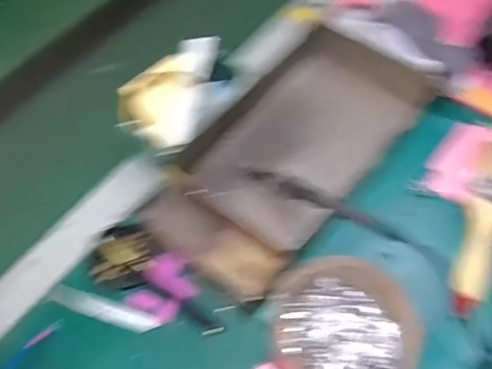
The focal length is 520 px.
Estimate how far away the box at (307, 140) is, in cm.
56.5
